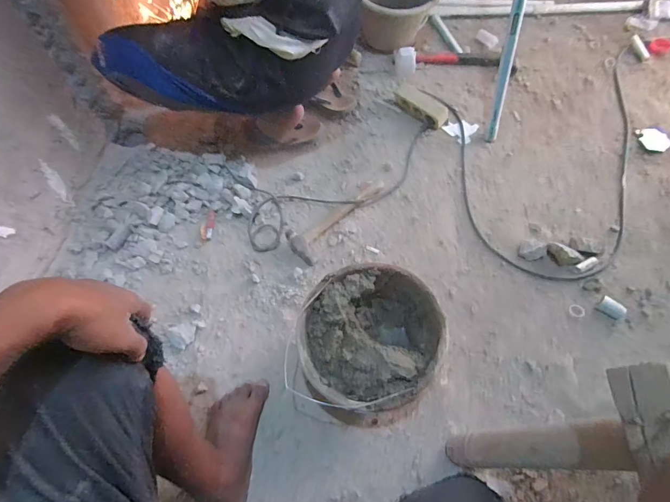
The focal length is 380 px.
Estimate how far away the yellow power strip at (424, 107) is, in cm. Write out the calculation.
Edges: (395, 90), (446, 122)
Real span ≈ 16.8 cm
Apparent span = sqrt((446 - 395)^2 + (122 - 90)^2) = 60 px
Depth = focal length * real span / apparent span = 380 * 16.8 / 60 = 106.4 cm
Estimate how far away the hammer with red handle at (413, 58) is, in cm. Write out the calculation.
Edges: (394, 67), (500, 56)
Real span ≈ 31.3 cm
Apparent span = sqrt((500 - 394)^2 + (67 - 56)^2) = 107 px
Depth = focal length * real span / apparent span = 380 * 31.3 / 107 = 111.2 cm
